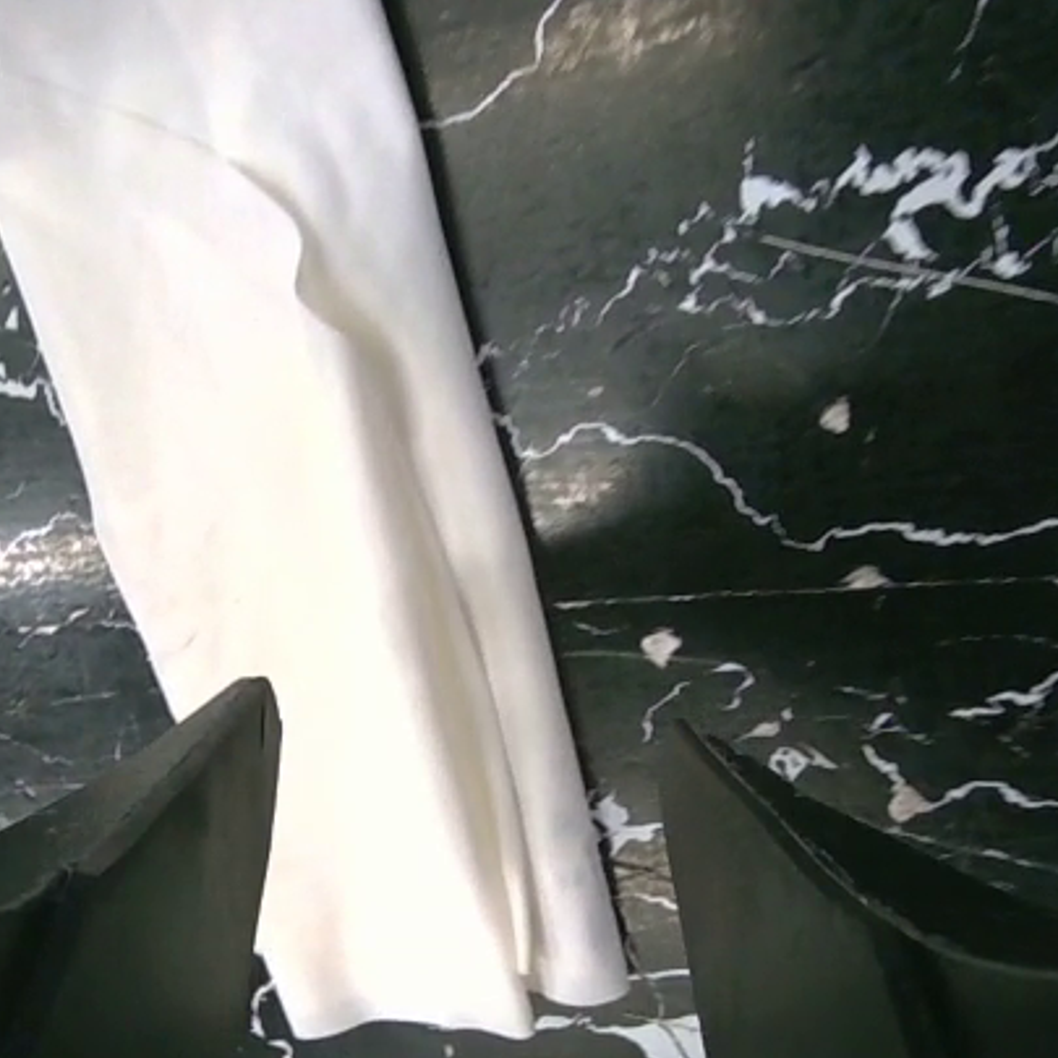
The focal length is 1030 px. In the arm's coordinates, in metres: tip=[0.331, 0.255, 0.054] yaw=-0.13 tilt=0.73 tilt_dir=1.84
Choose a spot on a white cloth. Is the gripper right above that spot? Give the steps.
White cloth: pixel (194, 134)
Spot straight below the gripper: (537, 662)
Offset right in the image ≈ -0.064 m
Offset up in the image ≈ 0.096 m
Image right, in the arm's axes = (cos(yaw), sin(yaw)) = (cos(-0.13), sin(-0.13)) = (0.992, -0.130)
Image up, in the arm's axes = (-sin(yaw), cos(yaw)) = (0.130, 0.992)
Move = offset right × image right + offset up × image up = -0.064 × (0.992, -0.130) + 0.096 × (0.130, 0.992) = (-0.051, 0.104) m
Target = tip + move = (0.331, 0.255) + (-0.051, 0.104) = (0.280, 0.359) m
Distance to move = √((-0.051)² + 0.104²) = 0.116 m
Lined up (within 0.02 m)? 0.116 ≥ 0.02, so no
